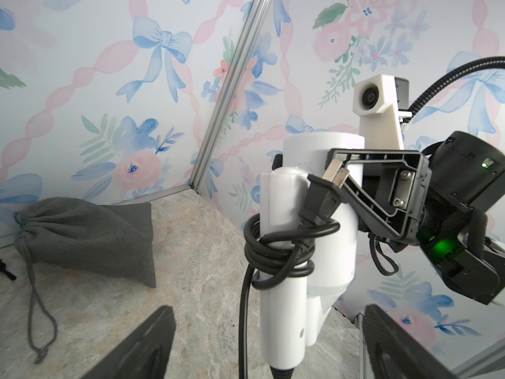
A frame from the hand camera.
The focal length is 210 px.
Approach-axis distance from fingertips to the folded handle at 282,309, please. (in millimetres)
The folded handle at 282,309 is 37 millimetres ahead.
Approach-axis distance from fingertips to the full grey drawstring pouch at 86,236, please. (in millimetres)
The full grey drawstring pouch at 86,236 is 236 millimetres ahead.
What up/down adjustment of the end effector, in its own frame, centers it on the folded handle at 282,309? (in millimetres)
The up/down offset of the folded handle at 282,309 from the tool axis, in gripper coordinates, is 49 millimetres down.
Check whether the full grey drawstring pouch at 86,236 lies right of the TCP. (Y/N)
N
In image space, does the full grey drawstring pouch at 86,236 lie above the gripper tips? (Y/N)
Y.
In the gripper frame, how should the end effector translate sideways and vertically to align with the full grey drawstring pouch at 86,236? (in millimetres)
To line the gripper up with the full grey drawstring pouch at 86,236 in its own frame, it should move 320 millimetres left and 142 millimetres down.
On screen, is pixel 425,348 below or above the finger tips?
Pixel 425,348 appears below the finger tips in the image.
